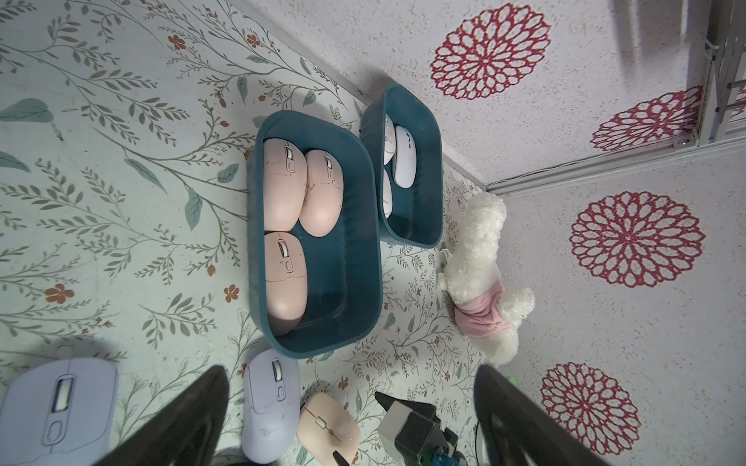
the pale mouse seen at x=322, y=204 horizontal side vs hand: left
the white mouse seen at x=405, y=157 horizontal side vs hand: right
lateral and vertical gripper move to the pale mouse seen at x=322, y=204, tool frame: 43 mm to the left, then 39 mm down
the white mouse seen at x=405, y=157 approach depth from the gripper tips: 432 mm
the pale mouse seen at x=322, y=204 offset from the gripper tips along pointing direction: 260 mm
